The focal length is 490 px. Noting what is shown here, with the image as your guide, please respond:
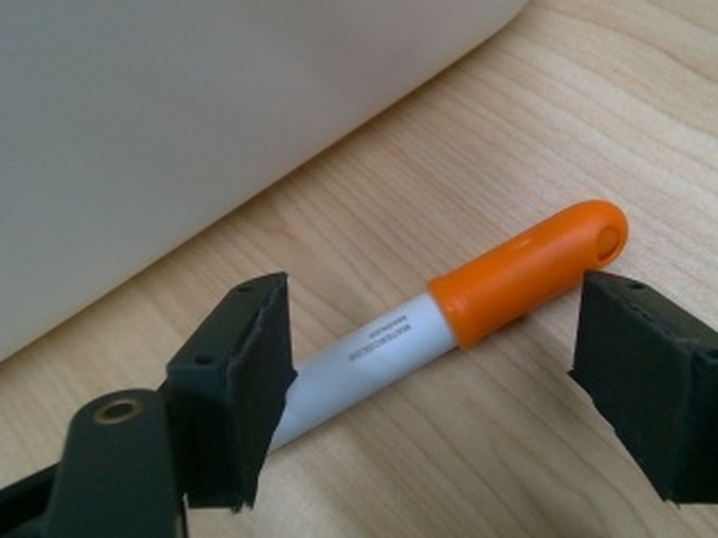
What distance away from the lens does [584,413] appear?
10.7 centimetres

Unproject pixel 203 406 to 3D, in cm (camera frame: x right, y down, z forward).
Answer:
(-2.0, 1.8, 6.5)

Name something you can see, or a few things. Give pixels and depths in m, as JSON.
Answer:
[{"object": "orange-capped marker", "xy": [456, 308], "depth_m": 0.105}]

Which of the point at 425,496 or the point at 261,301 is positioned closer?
the point at 261,301

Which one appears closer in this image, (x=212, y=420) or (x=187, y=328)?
(x=212, y=420)

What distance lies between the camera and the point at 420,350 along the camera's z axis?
0.345ft

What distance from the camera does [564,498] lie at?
0.337ft

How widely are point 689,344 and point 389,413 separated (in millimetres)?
69

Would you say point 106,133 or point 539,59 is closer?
point 106,133

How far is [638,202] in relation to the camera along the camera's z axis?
4.64 inches

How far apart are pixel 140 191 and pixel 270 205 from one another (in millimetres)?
38

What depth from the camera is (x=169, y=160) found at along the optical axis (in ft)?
0.343

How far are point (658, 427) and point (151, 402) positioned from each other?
70mm

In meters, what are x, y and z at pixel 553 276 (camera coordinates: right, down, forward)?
(0.043, 0.002, 0.105)

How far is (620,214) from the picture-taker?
10.6 cm

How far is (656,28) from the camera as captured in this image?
13.1 cm

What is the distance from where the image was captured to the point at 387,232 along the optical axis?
129 millimetres

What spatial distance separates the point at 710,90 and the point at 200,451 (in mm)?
146
